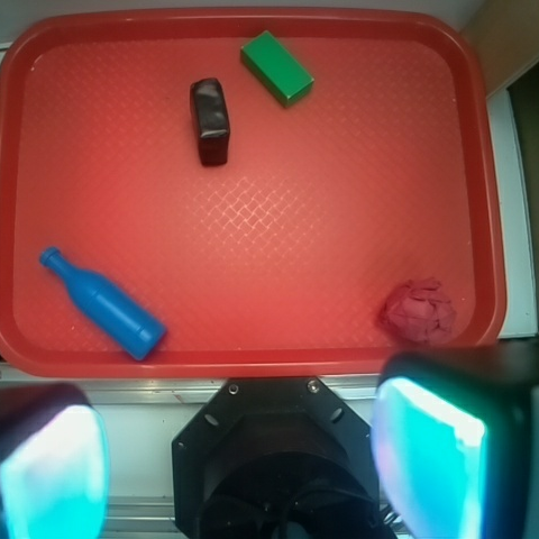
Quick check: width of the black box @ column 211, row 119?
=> Approx. 2.2 centimetres
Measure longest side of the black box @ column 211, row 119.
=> Approx. 6.2 centimetres
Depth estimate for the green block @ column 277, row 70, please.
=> Approx. 29.5 centimetres
